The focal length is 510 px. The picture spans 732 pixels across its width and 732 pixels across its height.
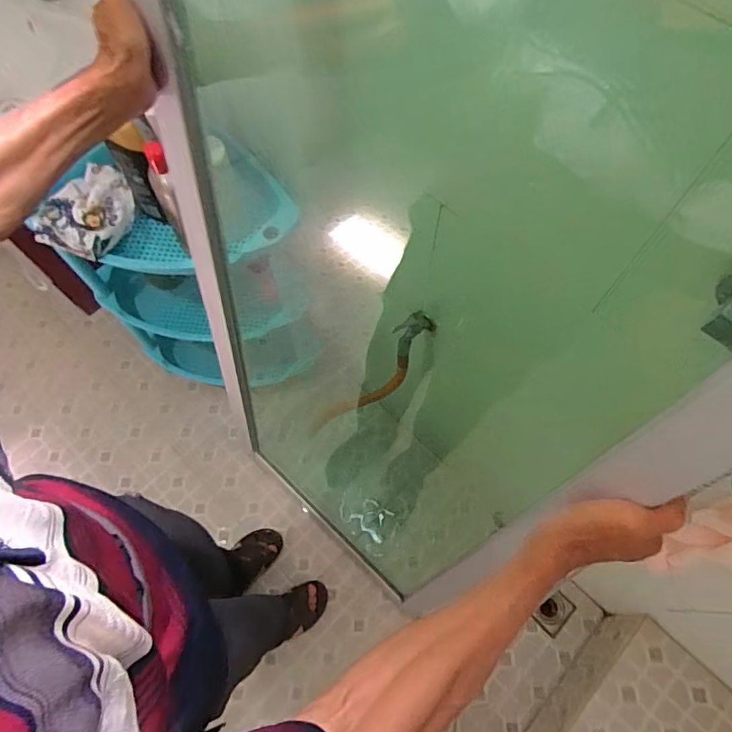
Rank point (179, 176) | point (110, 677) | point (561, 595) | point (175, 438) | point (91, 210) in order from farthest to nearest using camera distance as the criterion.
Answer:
point (175, 438) → point (561, 595) → point (91, 210) → point (179, 176) → point (110, 677)

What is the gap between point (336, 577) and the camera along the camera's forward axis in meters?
1.281

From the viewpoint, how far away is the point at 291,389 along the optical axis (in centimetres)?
150.0

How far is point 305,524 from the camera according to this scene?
1341mm

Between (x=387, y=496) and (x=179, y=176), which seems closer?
(x=179, y=176)

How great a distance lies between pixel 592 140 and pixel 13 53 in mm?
1141

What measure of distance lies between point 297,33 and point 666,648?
1297 millimetres

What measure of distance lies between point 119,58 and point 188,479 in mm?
1131

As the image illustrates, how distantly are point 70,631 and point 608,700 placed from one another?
1.141 metres

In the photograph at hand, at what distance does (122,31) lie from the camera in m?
0.459

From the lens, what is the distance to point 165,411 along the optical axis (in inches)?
58.26

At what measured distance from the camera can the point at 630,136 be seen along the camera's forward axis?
58.6cm

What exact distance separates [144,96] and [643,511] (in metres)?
0.574

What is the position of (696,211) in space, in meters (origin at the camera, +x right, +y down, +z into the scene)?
(0.377, -0.176, 0.579)

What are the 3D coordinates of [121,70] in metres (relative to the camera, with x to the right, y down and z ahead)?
(-0.223, -0.270, 0.463)

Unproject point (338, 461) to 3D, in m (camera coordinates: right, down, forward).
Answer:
(-0.079, 0.270, 1.426)

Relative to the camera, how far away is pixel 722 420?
0.300 metres

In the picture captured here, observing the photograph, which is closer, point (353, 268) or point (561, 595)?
point (561, 595)

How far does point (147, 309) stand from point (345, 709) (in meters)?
0.998

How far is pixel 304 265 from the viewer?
6.506ft

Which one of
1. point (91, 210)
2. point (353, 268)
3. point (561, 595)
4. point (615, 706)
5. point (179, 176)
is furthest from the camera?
point (353, 268)

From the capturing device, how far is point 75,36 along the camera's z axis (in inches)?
40.73

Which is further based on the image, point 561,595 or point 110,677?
point 561,595
